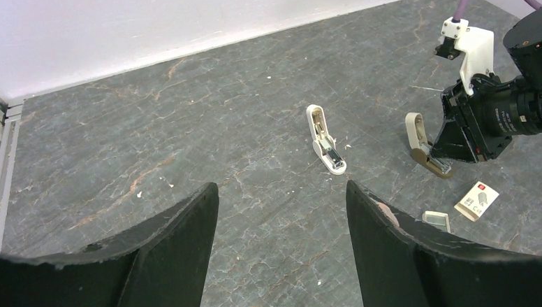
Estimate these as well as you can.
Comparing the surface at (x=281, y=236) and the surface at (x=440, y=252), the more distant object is the surface at (x=281, y=236).
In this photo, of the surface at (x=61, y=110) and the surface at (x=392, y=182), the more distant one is the surface at (x=61, y=110).
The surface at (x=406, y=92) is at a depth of 558 mm.
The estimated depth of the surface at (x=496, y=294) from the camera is 47 mm.
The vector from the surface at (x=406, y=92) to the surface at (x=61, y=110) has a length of 655 mm.
